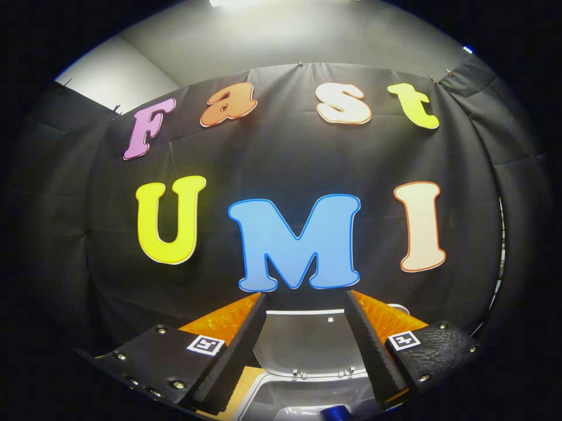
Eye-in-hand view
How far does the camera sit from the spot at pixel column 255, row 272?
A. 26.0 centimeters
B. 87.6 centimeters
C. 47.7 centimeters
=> C.
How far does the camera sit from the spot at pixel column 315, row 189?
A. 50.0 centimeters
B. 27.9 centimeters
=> A.
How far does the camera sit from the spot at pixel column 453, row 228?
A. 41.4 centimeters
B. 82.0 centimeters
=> A.
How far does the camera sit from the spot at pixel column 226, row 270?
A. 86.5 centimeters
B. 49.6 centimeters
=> B.
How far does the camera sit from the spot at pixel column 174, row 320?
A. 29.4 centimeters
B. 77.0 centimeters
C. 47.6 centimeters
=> C.
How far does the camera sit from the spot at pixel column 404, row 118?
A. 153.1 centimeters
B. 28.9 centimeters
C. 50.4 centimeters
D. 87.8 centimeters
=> C.
